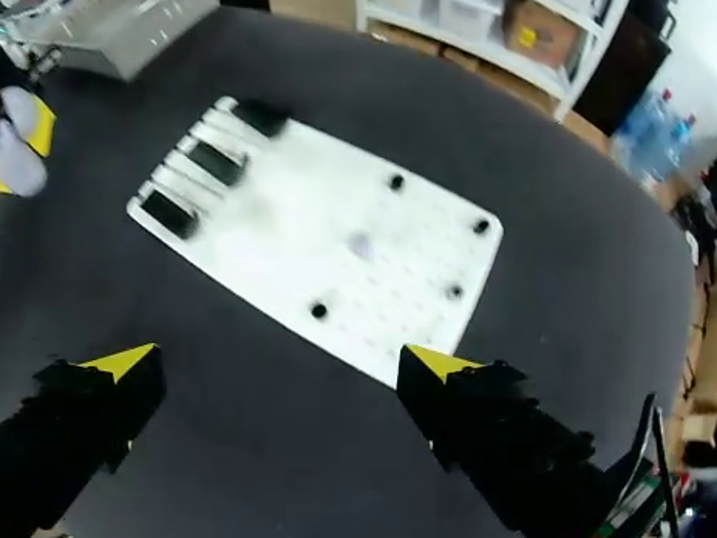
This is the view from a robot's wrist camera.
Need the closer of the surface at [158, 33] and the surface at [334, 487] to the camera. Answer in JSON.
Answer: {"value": "surface at [334, 487]"}
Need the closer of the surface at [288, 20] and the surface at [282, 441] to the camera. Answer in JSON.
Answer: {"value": "surface at [282, 441]"}
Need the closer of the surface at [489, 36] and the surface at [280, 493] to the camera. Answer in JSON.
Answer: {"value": "surface at [280, 493]"}
